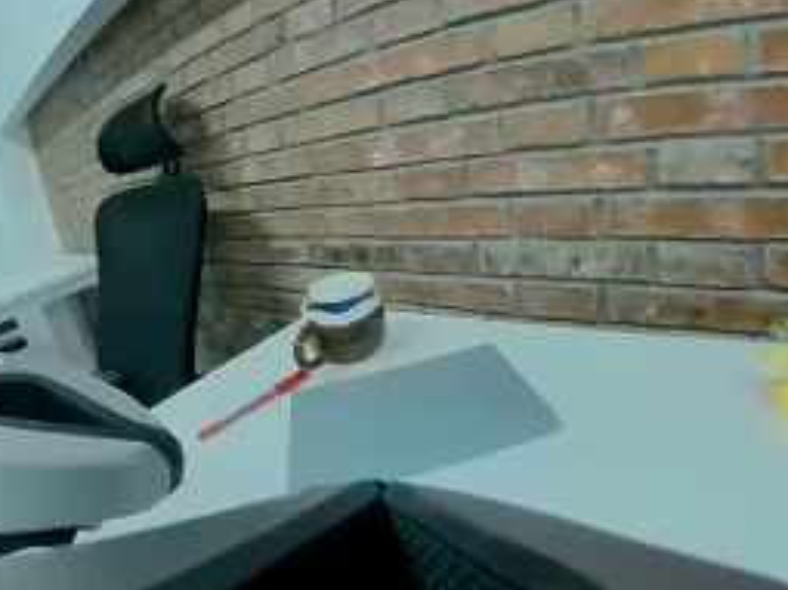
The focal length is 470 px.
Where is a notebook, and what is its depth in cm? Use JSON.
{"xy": [415, 409], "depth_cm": 42.2}
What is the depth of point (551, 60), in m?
0.522
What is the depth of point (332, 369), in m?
0.525
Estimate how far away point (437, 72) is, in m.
0.617
